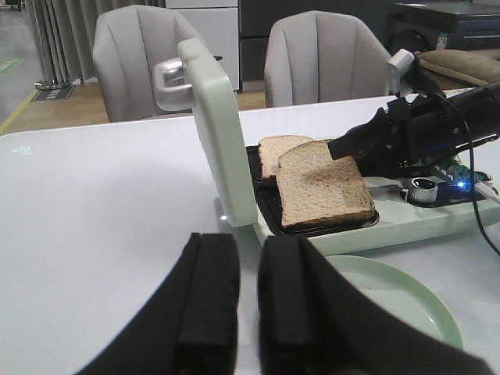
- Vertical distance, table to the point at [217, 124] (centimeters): 20.5
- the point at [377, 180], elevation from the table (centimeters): 6.1
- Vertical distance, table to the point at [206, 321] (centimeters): 26.8
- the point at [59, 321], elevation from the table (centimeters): 0.0
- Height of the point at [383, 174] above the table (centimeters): 7.4
